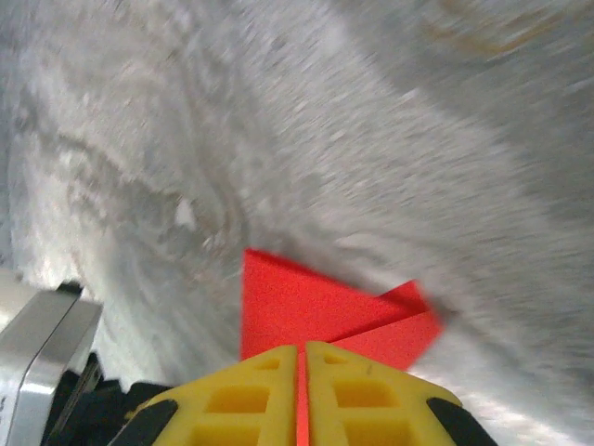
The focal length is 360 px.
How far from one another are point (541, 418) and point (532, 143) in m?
0.073

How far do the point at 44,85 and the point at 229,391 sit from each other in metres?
0.450

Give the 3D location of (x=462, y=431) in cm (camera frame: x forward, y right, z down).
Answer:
(5.5, 2.5, 3.2)

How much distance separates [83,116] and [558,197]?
348 millimetres

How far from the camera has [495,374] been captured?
0.103 metres

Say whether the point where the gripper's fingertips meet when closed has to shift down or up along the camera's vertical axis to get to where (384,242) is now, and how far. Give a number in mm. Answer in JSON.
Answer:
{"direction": "up", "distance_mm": 29}

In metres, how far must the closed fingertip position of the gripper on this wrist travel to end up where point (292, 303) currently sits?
0.057

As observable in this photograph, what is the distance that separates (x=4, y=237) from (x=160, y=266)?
0.522 m

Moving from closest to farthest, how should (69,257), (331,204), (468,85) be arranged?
1. (468,85)
2. (331,204)
3. (69,257)

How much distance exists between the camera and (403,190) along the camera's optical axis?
118mm

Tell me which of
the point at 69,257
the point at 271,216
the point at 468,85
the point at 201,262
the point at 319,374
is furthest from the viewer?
the point at 69,257

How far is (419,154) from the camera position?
11.3 cm

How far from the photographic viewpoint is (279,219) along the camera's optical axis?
158mm

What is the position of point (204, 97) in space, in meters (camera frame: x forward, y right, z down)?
(0.189, -0.049, -0.066)

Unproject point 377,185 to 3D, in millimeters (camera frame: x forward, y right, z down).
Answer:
(124, 27, -13)

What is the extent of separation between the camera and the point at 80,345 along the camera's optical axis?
128 millimetres

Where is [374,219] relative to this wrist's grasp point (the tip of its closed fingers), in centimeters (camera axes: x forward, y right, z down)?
(3.3, 2.5, -3.7)

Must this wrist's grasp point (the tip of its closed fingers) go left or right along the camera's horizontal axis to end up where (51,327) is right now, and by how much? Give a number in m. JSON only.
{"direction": "left", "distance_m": 0.086}

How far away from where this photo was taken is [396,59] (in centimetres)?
11.6

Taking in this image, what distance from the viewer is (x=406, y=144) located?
0.380 feet

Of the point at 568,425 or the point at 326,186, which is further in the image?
the point at 326,186

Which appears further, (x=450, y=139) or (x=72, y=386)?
(x=72, y=386)

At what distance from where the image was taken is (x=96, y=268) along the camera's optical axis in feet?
1.049

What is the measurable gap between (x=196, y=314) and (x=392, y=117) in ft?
0.514

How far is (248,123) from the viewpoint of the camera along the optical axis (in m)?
0.167
